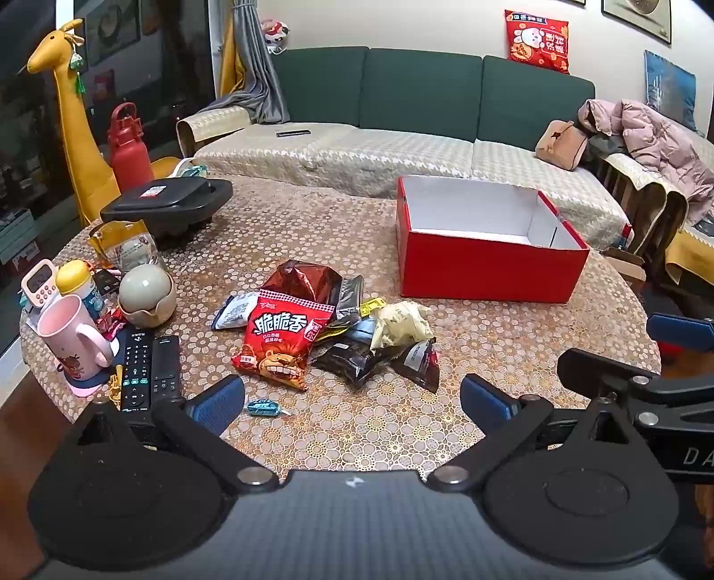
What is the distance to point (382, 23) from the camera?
1.42 meters

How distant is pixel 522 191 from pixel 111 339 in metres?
0.75

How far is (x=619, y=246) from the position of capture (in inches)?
38.15

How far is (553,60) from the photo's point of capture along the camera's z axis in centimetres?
115.8

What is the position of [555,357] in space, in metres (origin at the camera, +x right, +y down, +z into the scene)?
(0.271, 0.081, 0.384)

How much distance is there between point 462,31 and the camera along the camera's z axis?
131.3cm

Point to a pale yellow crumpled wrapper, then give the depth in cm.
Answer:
[400,324], 35.5 cm

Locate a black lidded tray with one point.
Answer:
(168, 201)

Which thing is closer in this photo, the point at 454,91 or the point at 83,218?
the point at 83,218

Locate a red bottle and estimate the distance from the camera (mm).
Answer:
(130,150), 602 mm

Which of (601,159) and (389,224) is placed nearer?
(389,224)

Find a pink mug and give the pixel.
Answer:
[74, 337]

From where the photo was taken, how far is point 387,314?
35.9 centimetres

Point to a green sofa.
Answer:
(420, 89)

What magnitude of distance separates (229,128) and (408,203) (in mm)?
1467

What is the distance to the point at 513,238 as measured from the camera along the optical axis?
1.997 feet

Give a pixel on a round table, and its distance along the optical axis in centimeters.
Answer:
[491,339], 41.5 centimeters

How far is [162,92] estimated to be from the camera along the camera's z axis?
5.078ft

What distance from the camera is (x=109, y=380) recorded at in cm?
35.1

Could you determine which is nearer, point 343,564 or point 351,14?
point 343,564

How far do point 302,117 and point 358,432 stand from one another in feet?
6.07

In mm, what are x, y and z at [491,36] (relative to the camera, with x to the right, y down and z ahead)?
(743, -1409, 1276)

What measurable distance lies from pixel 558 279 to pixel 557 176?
38.47 inches
